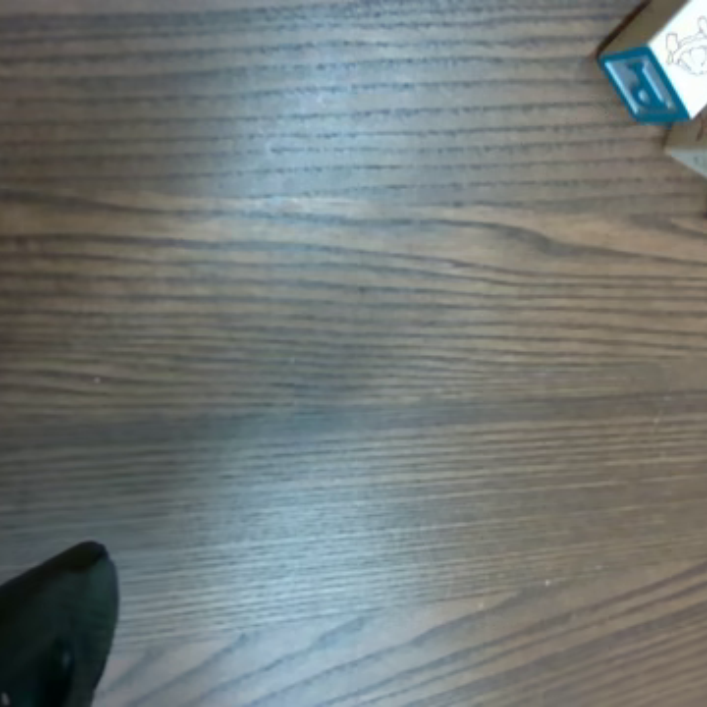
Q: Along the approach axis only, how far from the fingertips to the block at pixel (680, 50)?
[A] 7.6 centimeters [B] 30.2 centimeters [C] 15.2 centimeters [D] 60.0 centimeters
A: [C] 15.2 centimeters
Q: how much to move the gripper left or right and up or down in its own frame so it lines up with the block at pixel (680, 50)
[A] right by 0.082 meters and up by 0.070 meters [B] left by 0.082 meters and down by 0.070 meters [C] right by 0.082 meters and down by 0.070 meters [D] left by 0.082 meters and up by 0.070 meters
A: [A] right by 0.082 meters and up by 0.070 meters
